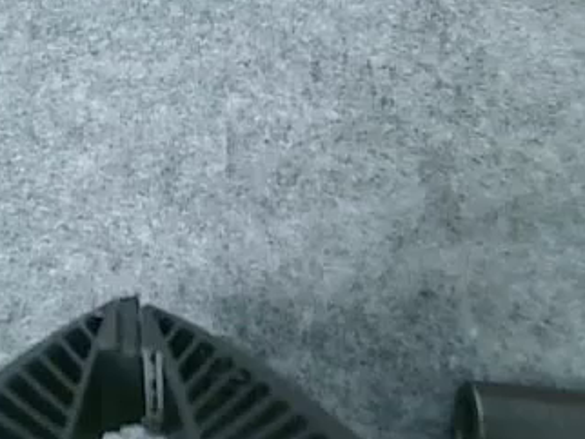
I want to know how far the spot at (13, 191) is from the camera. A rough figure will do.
19 centimeters
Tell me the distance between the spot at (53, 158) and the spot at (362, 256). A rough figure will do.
8 centimeters
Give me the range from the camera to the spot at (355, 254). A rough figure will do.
19 centimeters
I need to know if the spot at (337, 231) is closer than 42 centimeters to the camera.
yep
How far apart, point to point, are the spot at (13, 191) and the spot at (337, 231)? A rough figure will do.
8 centimeters
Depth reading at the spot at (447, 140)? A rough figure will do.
20 centimeters
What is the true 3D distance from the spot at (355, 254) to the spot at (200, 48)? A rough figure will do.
7 centimeters
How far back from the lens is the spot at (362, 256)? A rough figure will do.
19 centimeters
